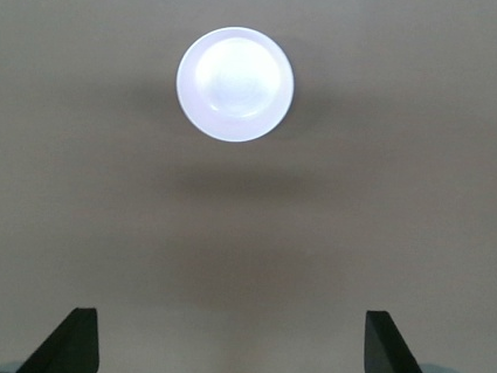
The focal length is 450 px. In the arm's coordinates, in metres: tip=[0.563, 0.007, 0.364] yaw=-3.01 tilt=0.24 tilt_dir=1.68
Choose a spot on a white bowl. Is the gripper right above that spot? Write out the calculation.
White bowl: at (233, 83)
Where the gripper would land: (253, 98)
Gap right in the picture ≈ -0.023 m
Gap up in the picture ≈ 0.018 m
Picture right, in the arm's axes = (cos(yaw), sin(yaw)) = (cos(-3.01), sin(-3.01)) = (-0.991, -0.131)
Picture up, in the arm's axes = (-sin(yaw), cos(yaw)) = (0.131, -0.991)
Move = gap right × picture right + gap up × picture up = -0.023 × (-0.991, -0.131) + 0.018 × (0.131, -0.991) = (0.025, -0.015) m
Target = tip + move = (0.563, 0.007) + (0.025, -0.015) = (0.588, -0.008) m
Distance to move = √(0.025² + (-0.015)²) = 0.029 m
Lined up (within 0.02 m)? 0.029 ≥ 0.02, so no
